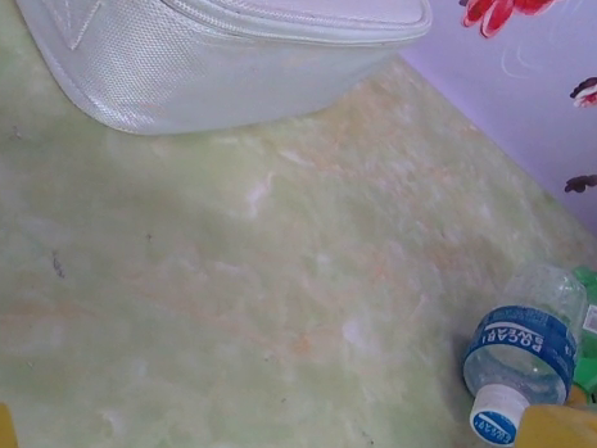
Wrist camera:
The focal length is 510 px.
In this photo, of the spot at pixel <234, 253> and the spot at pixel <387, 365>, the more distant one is the spot at pixel <387, 365>.
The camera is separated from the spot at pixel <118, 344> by 201 millimetres.
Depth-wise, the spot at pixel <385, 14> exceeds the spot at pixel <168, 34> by 85 millimetres.
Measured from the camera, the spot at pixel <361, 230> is 345 millimetres away.
